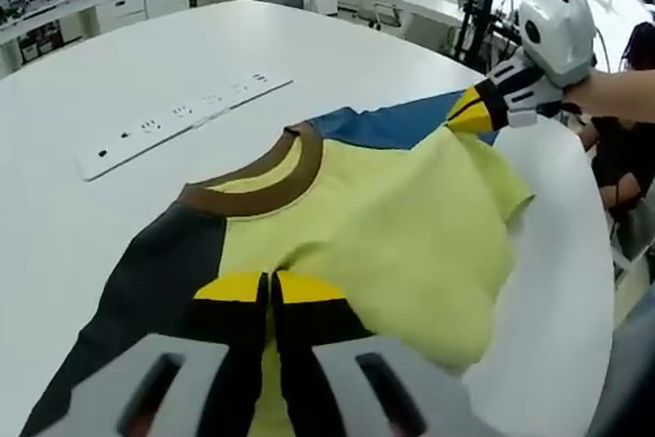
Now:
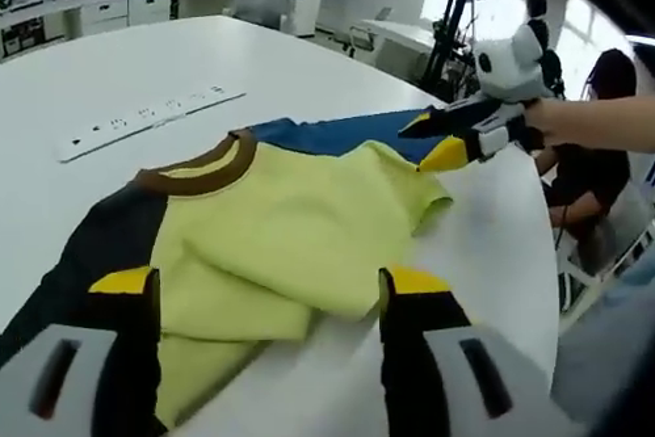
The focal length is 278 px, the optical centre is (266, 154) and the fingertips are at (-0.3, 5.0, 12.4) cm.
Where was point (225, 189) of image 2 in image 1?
[294, 203]
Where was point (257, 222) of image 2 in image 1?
[336, 240]
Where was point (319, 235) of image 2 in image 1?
[411, 252]
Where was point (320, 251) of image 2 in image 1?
[416, 272]
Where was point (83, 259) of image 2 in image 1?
[129, 307]
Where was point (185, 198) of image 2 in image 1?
[247, 219]
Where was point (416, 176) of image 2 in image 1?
[499, 168]
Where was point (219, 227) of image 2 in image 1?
[293, 251]
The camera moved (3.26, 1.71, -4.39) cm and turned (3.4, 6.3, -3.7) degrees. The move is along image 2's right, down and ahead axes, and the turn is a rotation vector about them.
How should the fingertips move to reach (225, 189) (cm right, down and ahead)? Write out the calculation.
Match in image 1: (294, 203)
Lens distortion: small
Corrected for the turn = (294, 203) rotated by (-3.4, -6.3, 3.7) degrees = (260, 221)
Disparity in x = 260 - 225 = 35 px
Pixels from centre = 260 - 266 = -6 px
Depth = (focal length · move right - pixels from centre · move ahead) / disparity = (278 · 3.26 - (-6) · (-4.39)) / 35 = (906.28 - 26.34) / 35 = 879.94 / 35 = 25.1 cm
Right of the camera = (x - centre x) · depth / focal length = (225 - 266) · 25.1 / 278 = -3.7 cm
Down from the camera = (y - centre y) · depth / focal length = (189 - 154) · 25.1 / 278 = 3.2 cm
From the fingertips = (right, down, depth) - fingertips = (-3.7, 3.2, 25.1) - (-0.3, 5.0, 12.4) = (-3.4, -1.8, 12.7) cm
Between the fingers? no
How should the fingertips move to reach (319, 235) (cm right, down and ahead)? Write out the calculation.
Match in image 1: (411, 252)
Lens distortion: too large to triangulate
Depth by eye ≈ 21.9 cm
Right of the camera ≈ 4.4 cm
Down from the camera ≈ 6.7 cm
From the fingertips = (right, down, depth) - fingertips = (4.4, 6.7, 21.9) - (-0.3, 5.0, 12.4) = (4.7, 1.7, 9.5) cm
Between the fingers? no
